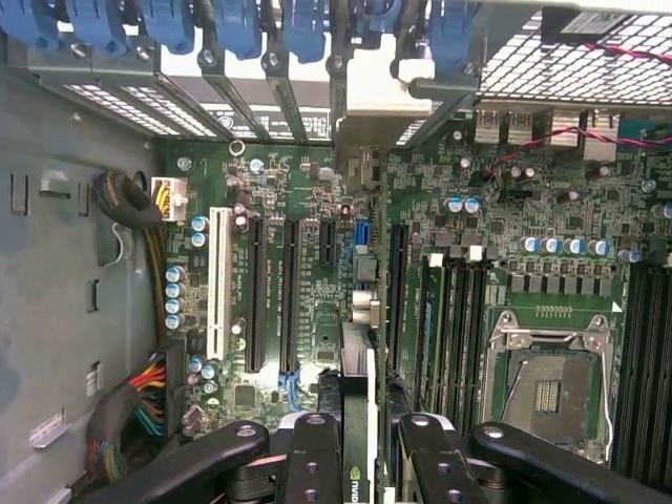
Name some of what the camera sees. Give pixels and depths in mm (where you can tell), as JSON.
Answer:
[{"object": "motherboard", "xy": [306, 189], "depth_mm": 239}, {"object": "gpu", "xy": [357, 379]}]

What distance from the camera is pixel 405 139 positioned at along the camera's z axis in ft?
0.695

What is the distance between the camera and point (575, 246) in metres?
0.234

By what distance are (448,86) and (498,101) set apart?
89 mm

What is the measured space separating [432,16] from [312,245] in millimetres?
145

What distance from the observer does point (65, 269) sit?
165mm

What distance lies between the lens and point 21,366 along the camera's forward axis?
144 millimetres

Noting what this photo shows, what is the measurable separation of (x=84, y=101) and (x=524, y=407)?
0.275 m

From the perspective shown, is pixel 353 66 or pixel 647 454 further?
pixel 647 454

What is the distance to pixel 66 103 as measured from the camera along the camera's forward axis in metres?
0.159

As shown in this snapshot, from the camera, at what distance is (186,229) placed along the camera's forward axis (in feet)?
0.788

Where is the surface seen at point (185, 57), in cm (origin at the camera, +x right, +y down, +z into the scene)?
(-4.7, -6.3, 12.9)

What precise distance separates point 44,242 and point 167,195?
0.072 metres

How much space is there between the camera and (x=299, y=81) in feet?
0.448

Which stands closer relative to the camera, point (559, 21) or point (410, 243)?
point (559, 21)

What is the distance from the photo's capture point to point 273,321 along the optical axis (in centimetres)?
24.4

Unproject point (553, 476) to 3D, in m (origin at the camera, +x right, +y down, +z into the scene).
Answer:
(0.045, 0.045, 0.084)

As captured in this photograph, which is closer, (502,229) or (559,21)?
(559,21)
